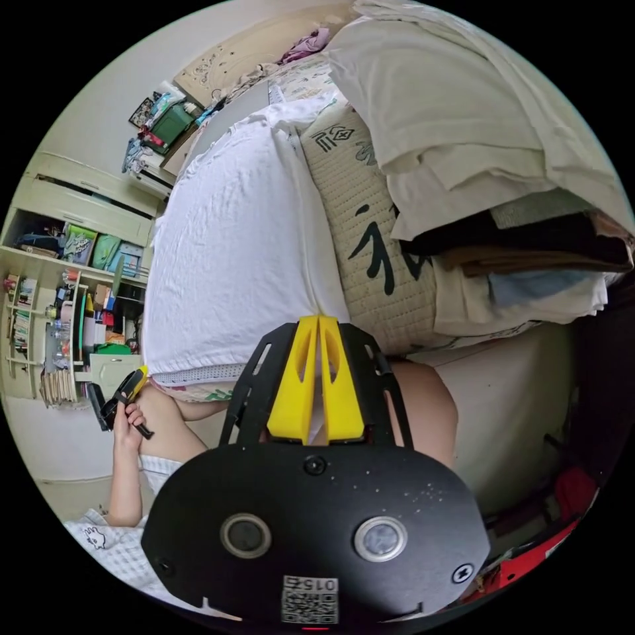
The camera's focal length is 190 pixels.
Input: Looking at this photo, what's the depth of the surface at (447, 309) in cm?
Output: 17.5
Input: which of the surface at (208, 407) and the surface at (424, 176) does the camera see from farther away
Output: surface at (208, 407)
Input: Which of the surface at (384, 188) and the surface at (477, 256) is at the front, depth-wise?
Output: surface at (477, 256)
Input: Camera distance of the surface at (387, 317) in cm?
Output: 20.8
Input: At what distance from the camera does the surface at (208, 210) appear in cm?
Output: 34.9
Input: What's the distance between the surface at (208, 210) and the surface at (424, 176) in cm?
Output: 44.6
